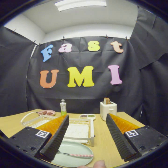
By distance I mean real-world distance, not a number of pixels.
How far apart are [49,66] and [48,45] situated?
1.790ft

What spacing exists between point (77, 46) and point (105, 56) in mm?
464

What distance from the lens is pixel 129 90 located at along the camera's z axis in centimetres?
87.0

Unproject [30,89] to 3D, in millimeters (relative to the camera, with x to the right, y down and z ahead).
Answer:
(-848, 98, 946)

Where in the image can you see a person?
(97, 164)

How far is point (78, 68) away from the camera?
38.26 inches

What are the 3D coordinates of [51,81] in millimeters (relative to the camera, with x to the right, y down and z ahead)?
(-449, -37, 962)

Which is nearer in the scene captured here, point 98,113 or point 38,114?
point 38,114

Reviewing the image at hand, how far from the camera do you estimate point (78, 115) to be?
741 millimetres

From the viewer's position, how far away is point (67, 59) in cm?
100.3

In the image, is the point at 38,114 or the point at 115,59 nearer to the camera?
the point at 38,114

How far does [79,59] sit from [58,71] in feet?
1.138

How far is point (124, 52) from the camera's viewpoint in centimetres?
93.6

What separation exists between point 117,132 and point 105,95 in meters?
0.847

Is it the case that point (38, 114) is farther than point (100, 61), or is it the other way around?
point (100, 61)

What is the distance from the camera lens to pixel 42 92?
3.089 feet

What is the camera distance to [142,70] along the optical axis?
782 mm

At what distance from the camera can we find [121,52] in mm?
961
